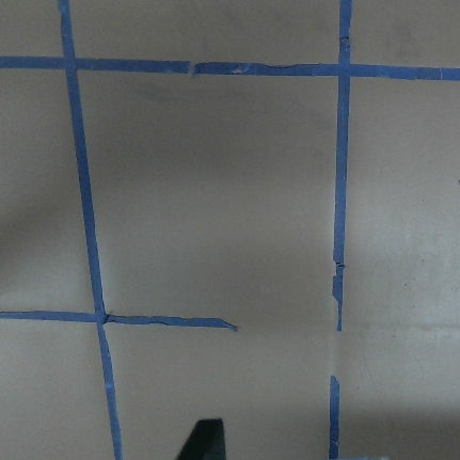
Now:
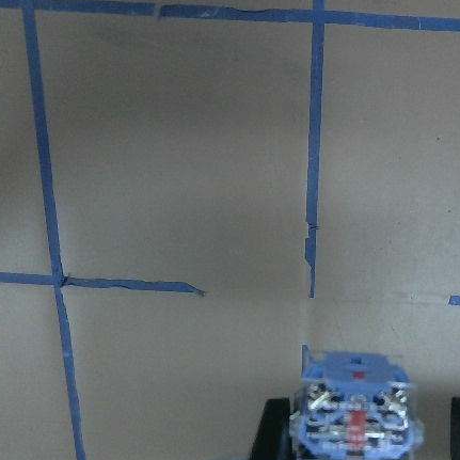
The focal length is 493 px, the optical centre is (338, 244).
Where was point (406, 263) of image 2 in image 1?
[429, 298]
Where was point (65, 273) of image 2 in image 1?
[107, 311]
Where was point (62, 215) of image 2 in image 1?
[104, 257]
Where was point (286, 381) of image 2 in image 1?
[314, 409]
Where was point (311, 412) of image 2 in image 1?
moved
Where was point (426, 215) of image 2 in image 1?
[448, 253]
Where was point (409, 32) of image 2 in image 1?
[431, 83]
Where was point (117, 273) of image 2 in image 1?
[156, 311]
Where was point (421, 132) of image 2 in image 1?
[443, 176]
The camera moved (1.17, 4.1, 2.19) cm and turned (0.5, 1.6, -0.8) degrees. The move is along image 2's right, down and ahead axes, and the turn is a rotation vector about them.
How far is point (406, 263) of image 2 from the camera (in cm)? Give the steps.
Match in image 1: (429, 298)
Lens distortion: small
Corrected for the turn = (429, 298) rotated by (-0.5, -1.6, 0.8) degrees = (414, 303)
Disparity in y = 303 - 263 = 40 px
Pixels from centre = 303 - 244 = 59 px
Depth = (focal length * move down - pixels from centre * move ahead) / disparity = (493 * 4.1 - 59 * 2.19) / 40 = (2021.3 - 129.21) / 40 = 1892.09 / 40 = 47.3 cm
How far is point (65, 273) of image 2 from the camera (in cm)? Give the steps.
Match in image 1: (107, 311)
Lens distortion: small
Corrected for the turn = (107, 311) rotated by (-0.5, -1.6, 0.8) degrees = (89, 313)
Disparity in y = 313 - 273 = 40 px
Pixels from centre = 313 - 244 = 69 px
Depth = (focal length * move down - pixels from centre * move ahead) / disparity = (493 * 4.1 - 69 * 2.19) / 40 = (2021.3 - 151.11) / 40 = 1870.19 / 40 = 46.8 cm
